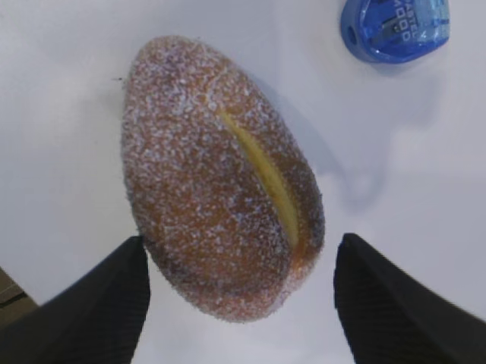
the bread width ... 2 inches.
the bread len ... 4 inches.
